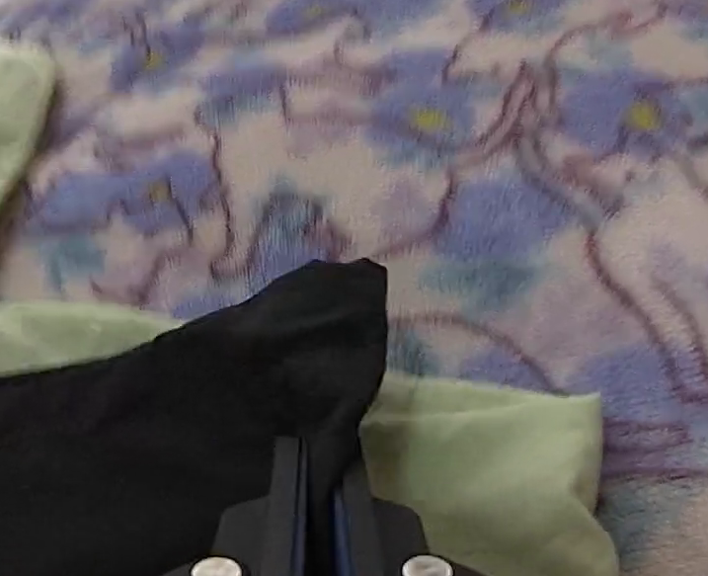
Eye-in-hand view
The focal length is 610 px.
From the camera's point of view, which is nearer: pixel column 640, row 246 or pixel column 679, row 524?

Pretty sure it's pixel column 679, row 524.

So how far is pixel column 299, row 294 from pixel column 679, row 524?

110 millimeters

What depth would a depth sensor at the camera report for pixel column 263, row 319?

I'd estimate 149 millimeters.

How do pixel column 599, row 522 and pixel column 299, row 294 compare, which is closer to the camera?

Pixel column 599, row 522 is in front.

